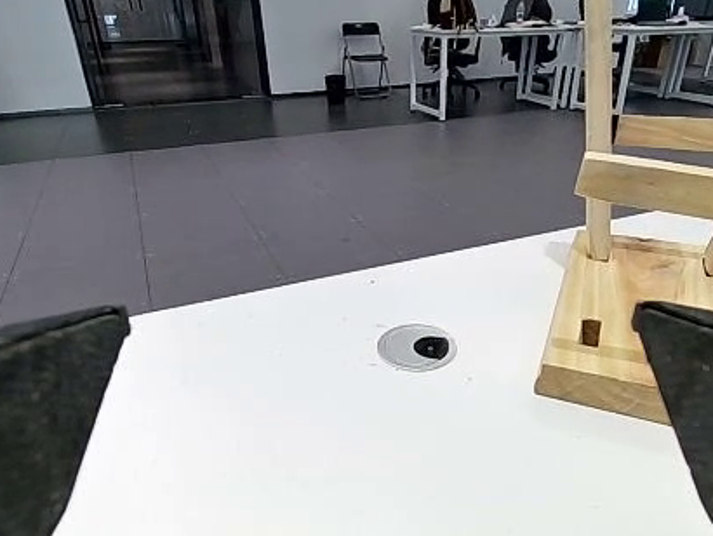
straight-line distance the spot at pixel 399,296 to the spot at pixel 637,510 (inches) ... 10.4
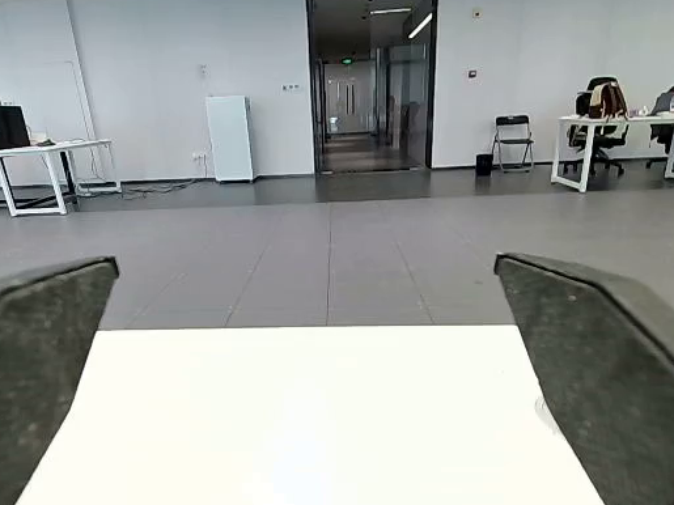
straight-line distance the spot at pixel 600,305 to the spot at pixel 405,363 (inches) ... 13.6
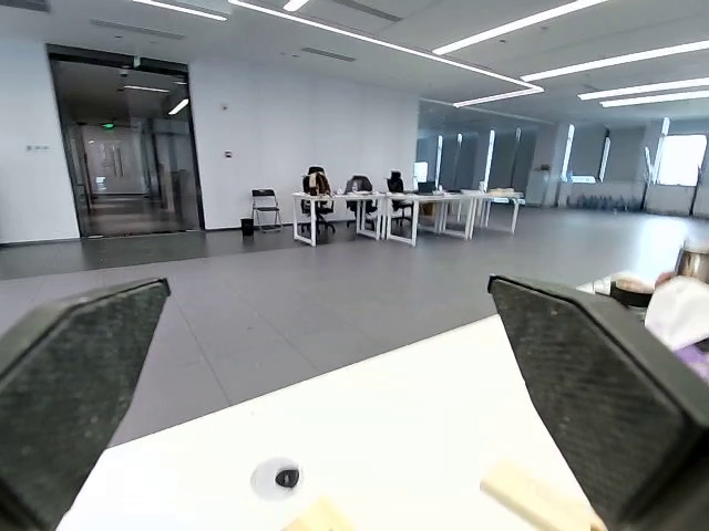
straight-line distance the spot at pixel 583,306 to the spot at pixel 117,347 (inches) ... 3.8
